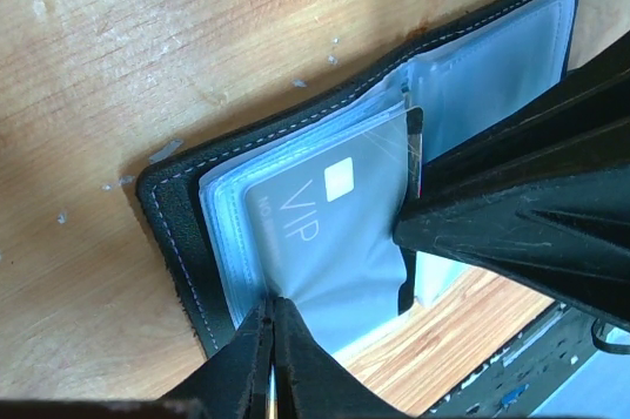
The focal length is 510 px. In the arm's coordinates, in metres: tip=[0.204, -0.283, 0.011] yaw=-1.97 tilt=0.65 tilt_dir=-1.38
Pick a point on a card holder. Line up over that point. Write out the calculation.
Card holder: pixel (476, 66)
Spot straight below the gripper: (258, 293)
Gap right in the picture ≈ 0.069 m
Gap up in the picture ≈ 0.062 m
Picture right, in the arm's axes = (cos(yaw), sin(yaw)) = (cos(-1.97), sin(-1.97)) = (-0.389, -0.921)
Picture up, in the arm's axes = (-sin(yaw), cos(yaw)) = (0.921, -0.389)
Move = gap right × picture right + gap up × picture up = 0.069 × (-0.389, -0.921) + 0.062 × (0.921, -0.389) = (0.030, -0.088) m
Target = tip + move = (0.204, -0.283) + (0.030, -0.088) = (0.234, -0.371) m
Length of the move = √(0.030² + (-0.088)²) = 0.093 m
Lined up already (within 0.02 m)? 0.093 ≥ 0.02, so no
